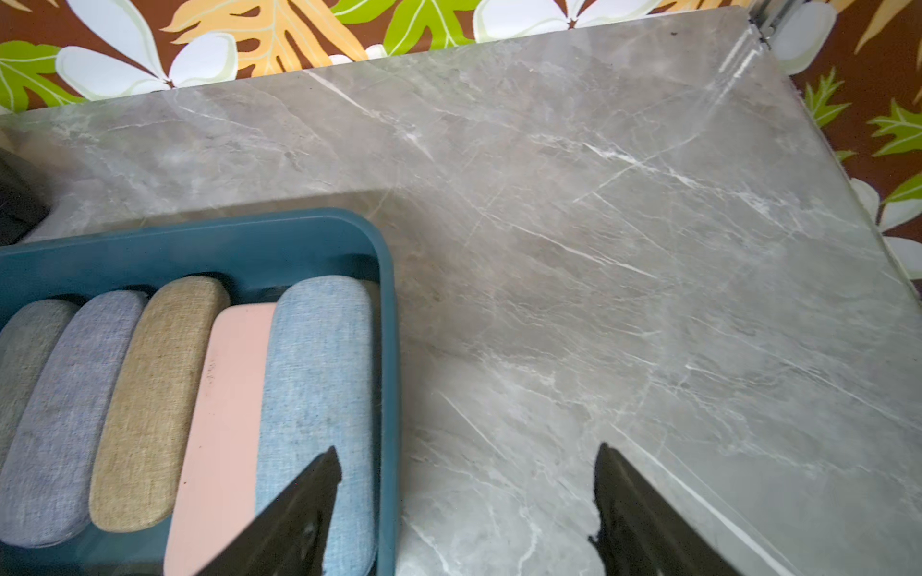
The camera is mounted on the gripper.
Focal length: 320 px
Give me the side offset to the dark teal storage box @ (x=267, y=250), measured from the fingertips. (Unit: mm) 147 millimetres to the left.
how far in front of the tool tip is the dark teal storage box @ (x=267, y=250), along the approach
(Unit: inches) ~6.6 inches.
